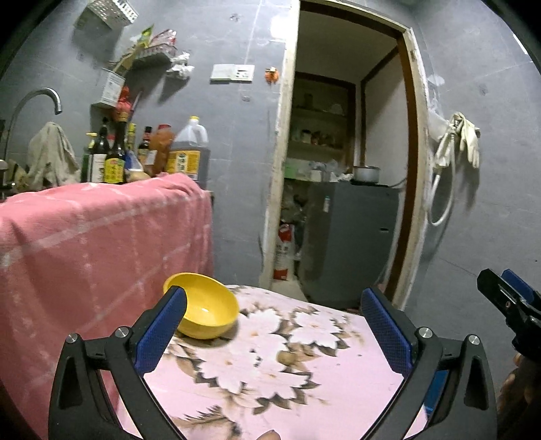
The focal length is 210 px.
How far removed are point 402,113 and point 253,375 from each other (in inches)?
64.82

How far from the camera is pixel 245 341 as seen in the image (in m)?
0.334

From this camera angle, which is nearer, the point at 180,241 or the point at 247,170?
the point at 180,241

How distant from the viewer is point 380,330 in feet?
0.260

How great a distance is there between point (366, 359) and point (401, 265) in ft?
2.583

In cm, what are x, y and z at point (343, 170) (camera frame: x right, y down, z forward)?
(74.0, -59.4, 201.4)

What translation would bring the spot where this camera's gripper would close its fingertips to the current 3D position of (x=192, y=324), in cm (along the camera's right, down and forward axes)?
(-11.7, 10.7, 13.8)

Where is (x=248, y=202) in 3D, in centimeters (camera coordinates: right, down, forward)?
(-8.5, -9.6, 76.8)

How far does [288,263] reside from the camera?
176.7cm

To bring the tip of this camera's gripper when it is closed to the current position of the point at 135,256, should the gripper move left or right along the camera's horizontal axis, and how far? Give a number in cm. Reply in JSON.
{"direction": "left", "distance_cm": 19.8}

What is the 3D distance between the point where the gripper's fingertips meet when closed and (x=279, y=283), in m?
1.622

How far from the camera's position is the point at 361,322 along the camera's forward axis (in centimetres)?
42.7

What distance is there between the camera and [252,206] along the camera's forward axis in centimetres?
77.3

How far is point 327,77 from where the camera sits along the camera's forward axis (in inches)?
69.57

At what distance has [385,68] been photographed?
118.9 centimetres

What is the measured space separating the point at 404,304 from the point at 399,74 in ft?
5.242

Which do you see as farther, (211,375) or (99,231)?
(211,375)

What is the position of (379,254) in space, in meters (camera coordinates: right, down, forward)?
(0.707, 0.173, 1.232)

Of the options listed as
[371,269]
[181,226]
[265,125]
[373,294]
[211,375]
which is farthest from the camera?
[371,269]

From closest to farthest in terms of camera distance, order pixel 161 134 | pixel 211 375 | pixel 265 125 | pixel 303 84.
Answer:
pixel 211 375 → pixel 161 134 → pixel 265 125 → pixel 303 84

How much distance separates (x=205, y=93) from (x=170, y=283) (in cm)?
72.9

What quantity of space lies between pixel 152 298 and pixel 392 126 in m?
1.727

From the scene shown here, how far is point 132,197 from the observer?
0.808 ft

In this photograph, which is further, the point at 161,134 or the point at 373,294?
the point at 161,134

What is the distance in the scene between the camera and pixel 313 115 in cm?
190.8

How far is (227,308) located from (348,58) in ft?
7.061

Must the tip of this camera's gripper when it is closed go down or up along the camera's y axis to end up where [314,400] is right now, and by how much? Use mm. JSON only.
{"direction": "down", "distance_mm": 214}
